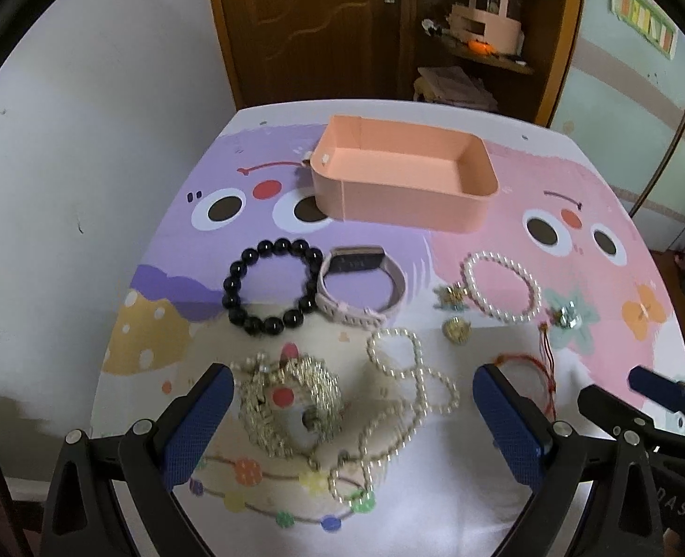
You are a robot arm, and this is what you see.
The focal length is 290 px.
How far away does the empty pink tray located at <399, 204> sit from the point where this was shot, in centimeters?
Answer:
23.9 cm
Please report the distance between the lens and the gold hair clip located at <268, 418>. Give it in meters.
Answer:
0.174 m
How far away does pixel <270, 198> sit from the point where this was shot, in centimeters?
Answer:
29.4 cm
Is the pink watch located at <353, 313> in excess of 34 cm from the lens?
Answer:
No
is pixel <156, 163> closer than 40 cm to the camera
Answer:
No
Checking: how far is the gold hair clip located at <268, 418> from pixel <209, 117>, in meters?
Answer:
1.335 m
